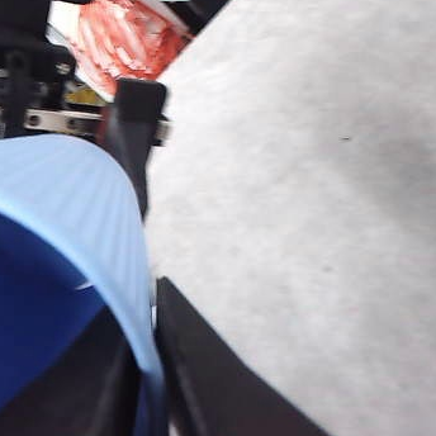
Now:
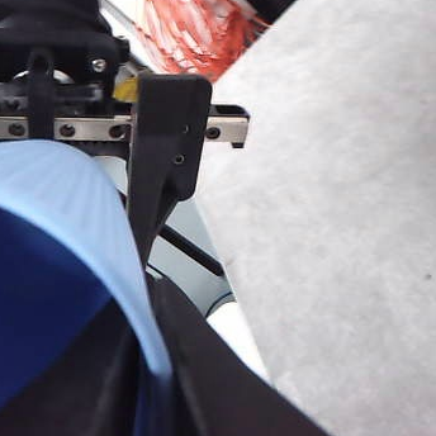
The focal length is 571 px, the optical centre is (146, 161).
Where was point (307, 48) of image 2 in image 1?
[224, 62]
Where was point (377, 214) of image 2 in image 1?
[284, 214]
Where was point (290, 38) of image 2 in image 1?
[209, 53]
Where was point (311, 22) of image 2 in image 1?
[227, 37]
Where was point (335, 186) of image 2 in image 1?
[248, 190]
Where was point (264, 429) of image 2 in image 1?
on the gripper
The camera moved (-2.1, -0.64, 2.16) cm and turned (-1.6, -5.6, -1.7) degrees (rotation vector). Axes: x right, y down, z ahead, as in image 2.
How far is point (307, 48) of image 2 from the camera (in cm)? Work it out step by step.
In image 1: (224, 62)
Lens distortion: small
With the camera's turn undone = (224, 62) rotated by (1.6, 5.6, 1.7) degrees = (286, 47)
Parallax in x = 286 - 307 = -21 px
Pixels from centre = 286 - 146 = 140 px
Depth = (focal length * move right - pixels from centre * move ahead) / parallax = (571 * (-2.1) - 140 * 2.16) / (-21) = (-1199.1 - 302.4) / (-21) = -1501.5 / (-21) = 71.5 cm
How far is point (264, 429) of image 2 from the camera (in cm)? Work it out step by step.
In image 1: it moves with the camera, so can't triangulate
Depth by eye ~ 7.1 cm
